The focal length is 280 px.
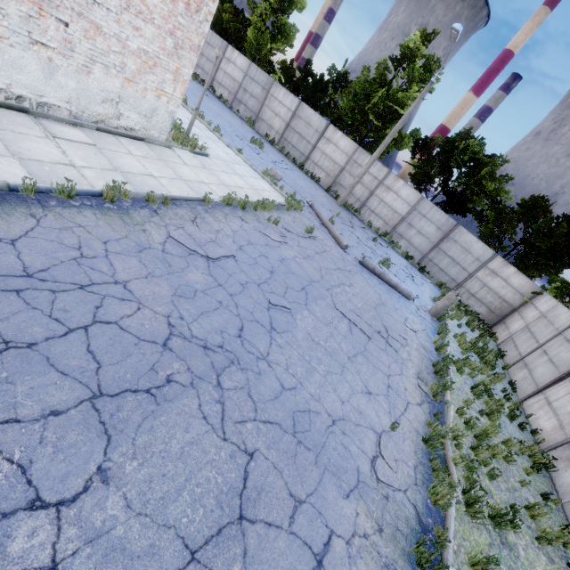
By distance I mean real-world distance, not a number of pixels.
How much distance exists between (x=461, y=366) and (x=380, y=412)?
5831 mm

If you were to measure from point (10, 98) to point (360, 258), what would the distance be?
12.5 metres

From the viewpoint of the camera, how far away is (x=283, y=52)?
25.7m

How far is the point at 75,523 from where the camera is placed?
2514 mm

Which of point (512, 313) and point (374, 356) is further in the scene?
point (512, 313)

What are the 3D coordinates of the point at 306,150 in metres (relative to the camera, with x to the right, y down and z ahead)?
(1.70, -10.46, 22.25)

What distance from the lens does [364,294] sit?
10555 millimetres

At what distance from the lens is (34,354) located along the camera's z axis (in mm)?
3260

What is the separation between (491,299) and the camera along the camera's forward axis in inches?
734

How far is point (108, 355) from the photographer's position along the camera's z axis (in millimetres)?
3713

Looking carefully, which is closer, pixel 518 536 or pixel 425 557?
pixel 425 557

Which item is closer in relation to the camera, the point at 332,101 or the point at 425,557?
the point at 425,557

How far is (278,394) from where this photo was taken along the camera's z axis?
484 cm

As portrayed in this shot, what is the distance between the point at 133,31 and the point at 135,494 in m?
9.73

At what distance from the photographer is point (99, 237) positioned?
5.12 meters

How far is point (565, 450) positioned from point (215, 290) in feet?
37.2

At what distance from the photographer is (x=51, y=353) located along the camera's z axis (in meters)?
3.36

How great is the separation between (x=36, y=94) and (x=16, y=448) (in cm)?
793

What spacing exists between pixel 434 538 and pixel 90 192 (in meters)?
8.69

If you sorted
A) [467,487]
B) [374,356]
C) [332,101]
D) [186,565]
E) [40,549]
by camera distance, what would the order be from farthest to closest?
[332,101], [374,356], [467,487], [186,565], [40,549]

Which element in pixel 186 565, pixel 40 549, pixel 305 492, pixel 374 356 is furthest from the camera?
pixel 374 356

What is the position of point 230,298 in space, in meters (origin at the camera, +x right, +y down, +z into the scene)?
(-1.15, 0.29, 5.96)

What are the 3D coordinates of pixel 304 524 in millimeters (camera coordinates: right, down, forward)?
(241, 3006, 3582)
